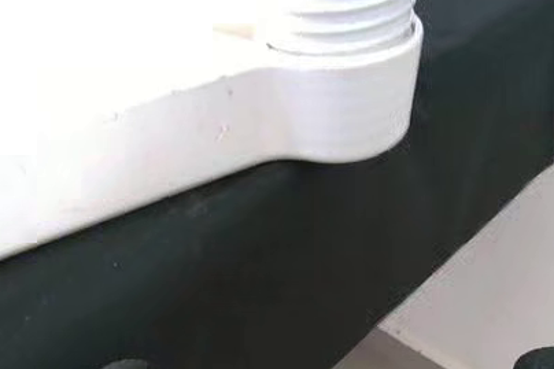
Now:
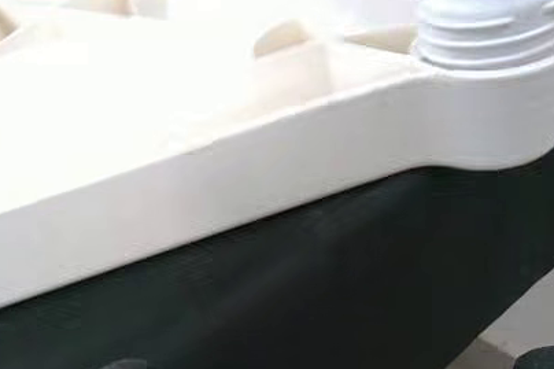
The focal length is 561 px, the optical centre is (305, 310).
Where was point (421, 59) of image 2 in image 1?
[266, 45]
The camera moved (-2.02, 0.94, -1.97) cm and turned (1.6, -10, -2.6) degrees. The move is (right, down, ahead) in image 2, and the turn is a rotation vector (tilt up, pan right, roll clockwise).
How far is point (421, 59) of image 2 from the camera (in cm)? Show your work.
Match in image 1: (266, 45)
Lens distortion: small
Without the rotation = (266, 45) rotated by (-1.6, 10, 2.6) degrees = (376, 63)
Disparity in x = 376 - 421 = -45 px
Pixels from centre = 376 - 305 = 71 px
Depth = (focal length * move right - pixels from centre * move ahead) / disparity = (561 * (-2.02) - 71 * (-1.97)) / (-45) = (-1133.22 - (-139.87)) / (-45) = -993.35 / (-45) = 22.1 cm
